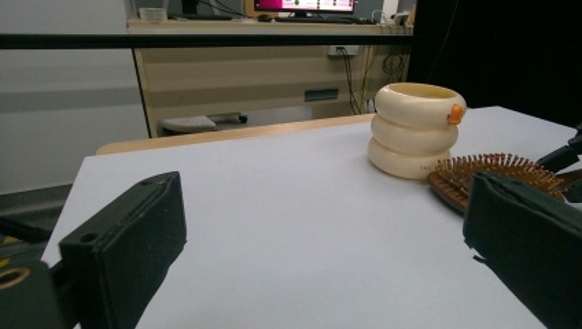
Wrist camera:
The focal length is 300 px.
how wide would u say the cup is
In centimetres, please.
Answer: The cup is approximately 10.1 centimetres in width.
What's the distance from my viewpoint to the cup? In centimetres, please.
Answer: Looking through the camera, the cup is about 34.9 centimetres away.
